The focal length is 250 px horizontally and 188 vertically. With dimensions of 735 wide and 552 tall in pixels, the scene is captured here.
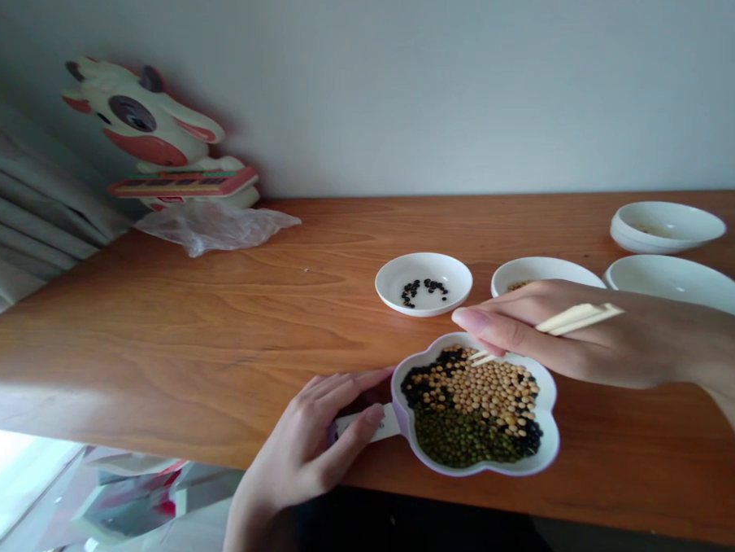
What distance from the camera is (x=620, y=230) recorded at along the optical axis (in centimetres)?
31.5

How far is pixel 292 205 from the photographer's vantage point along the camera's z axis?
2.045 feet

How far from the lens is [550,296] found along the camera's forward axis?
5.00 inches

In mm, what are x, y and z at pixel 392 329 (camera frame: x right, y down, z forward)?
(33, 90, 316)

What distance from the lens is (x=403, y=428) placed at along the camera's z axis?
0.202 metres

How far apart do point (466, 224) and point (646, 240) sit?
0.259 meters

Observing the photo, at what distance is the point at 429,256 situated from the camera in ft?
1.059

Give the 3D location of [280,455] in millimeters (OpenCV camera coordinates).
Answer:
(-63, 178, 196)

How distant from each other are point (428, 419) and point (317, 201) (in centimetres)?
58.7

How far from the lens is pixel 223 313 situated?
1.302 feet

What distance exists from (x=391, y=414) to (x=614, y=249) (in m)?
0.439

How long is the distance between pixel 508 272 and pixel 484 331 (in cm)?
18.6

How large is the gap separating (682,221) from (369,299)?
470mm

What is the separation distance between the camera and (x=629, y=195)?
423mm

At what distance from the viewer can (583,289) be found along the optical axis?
128mm

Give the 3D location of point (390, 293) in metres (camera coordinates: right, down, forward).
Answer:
(0.032, 0.031, 0.330)

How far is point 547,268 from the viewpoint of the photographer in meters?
0.267

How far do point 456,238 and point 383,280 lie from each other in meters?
0.192
